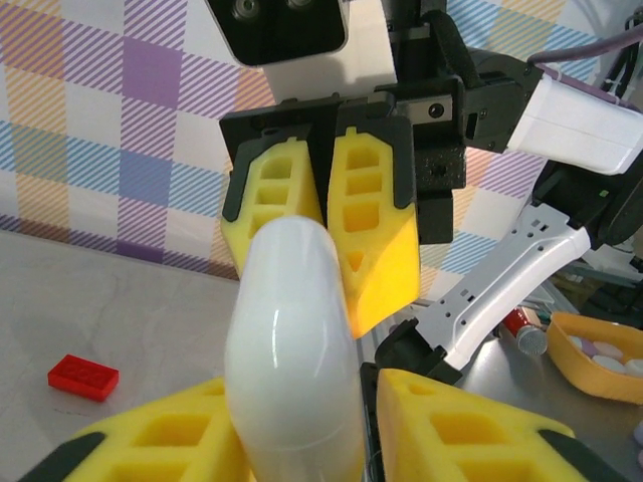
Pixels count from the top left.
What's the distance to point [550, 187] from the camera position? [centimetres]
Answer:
41.6 centimetres.
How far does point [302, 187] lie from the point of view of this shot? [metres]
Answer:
0.126 metres.
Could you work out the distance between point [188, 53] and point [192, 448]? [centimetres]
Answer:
64.9 centimetres.
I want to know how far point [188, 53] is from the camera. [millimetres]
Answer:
596 millimetres.
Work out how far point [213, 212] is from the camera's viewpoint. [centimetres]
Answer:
71.4 centimetres.
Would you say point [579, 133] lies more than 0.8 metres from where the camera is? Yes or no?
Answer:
No.
